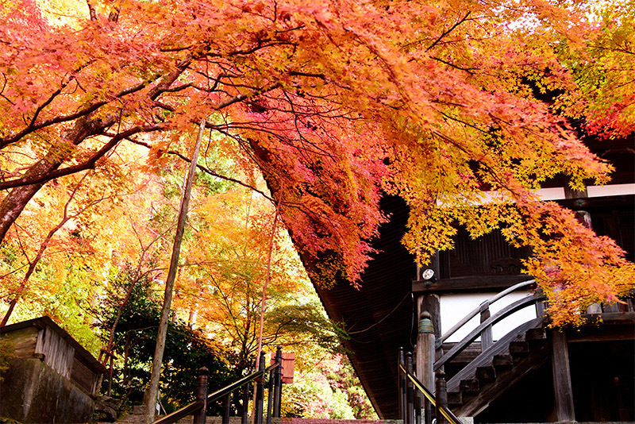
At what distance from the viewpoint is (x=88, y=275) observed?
34.3 ft

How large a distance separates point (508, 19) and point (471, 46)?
40.1 inches

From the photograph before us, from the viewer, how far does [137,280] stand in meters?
10.9

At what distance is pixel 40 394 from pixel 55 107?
373 cm

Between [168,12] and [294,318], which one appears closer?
[168,12]

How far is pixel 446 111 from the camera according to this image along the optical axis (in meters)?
4.54

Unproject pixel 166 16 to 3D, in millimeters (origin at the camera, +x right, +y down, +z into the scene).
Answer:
(-1417, -1834, 4988)

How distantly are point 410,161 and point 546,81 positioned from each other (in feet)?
10.0

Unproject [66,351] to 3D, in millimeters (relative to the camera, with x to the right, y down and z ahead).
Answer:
(-3641, 2019, 7715)

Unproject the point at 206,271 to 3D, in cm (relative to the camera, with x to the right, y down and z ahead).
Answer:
(-220, 119, 1058)

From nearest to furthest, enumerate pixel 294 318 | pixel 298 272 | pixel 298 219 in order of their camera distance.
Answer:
1. pixel 298 219
2. pixel 294 318
3. pixel 298 272

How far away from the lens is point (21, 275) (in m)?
11.2

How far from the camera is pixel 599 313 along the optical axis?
674 centimetres

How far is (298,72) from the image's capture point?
14.8ft

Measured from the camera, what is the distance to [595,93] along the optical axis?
21.4 ft

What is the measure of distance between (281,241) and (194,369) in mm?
5554

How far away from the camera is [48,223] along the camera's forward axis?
10.4 m

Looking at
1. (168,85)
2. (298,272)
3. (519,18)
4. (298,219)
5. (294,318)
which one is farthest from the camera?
(298,272)

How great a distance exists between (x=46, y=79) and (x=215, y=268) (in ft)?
18.2

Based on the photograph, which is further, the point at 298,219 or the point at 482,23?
the point at 298,219

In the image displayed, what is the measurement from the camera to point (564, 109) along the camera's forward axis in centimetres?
839

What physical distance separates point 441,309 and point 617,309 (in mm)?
2603

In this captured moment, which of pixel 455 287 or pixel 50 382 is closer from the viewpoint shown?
pixel 50 382
